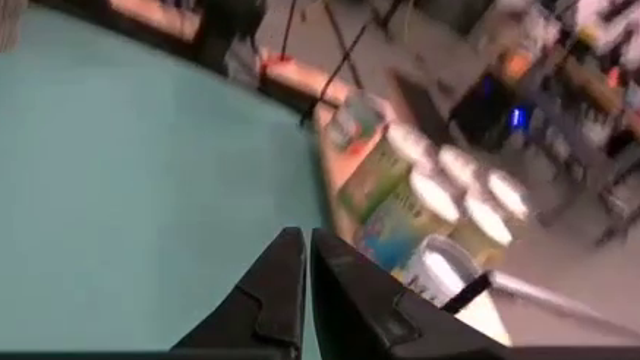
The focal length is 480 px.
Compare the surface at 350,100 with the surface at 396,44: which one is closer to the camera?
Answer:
the surface at 350,100
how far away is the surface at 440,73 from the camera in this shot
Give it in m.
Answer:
4.40 meters
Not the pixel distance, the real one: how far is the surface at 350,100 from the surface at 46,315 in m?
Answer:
0.42 meters
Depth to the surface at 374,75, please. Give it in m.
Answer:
3.57 meters
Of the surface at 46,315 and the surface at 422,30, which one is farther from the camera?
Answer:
the surface at 422,30
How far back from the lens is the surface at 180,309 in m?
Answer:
0.37 meters
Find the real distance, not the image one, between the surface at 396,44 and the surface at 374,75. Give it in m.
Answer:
1.00 meters
